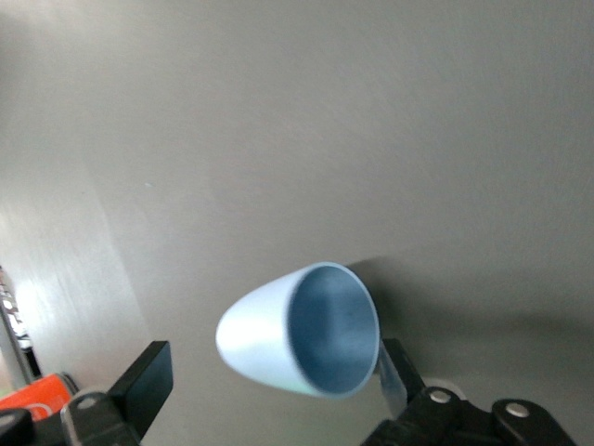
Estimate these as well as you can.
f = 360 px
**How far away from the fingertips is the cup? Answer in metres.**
0.083

